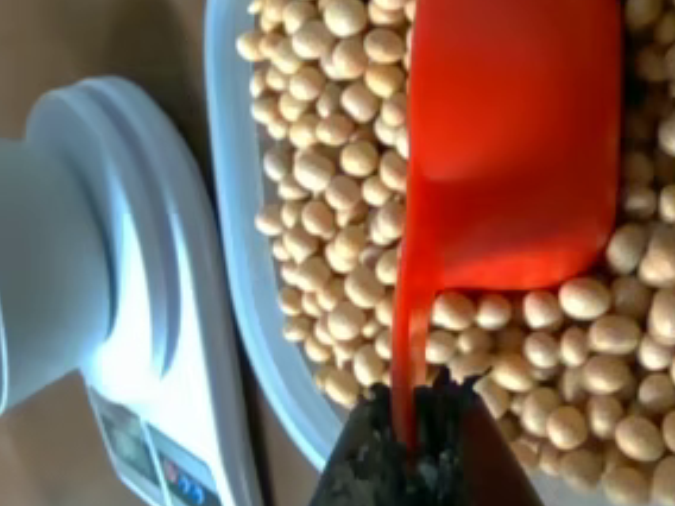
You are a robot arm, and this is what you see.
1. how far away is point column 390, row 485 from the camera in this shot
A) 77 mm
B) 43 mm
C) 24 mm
A
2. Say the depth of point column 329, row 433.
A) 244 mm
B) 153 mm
B
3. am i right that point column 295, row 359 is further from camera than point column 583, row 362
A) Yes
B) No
A
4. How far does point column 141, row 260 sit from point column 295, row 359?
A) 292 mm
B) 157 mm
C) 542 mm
B
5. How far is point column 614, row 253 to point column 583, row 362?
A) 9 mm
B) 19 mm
B
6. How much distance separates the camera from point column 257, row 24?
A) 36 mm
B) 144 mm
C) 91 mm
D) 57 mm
B
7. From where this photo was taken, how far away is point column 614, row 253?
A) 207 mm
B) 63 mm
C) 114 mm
C
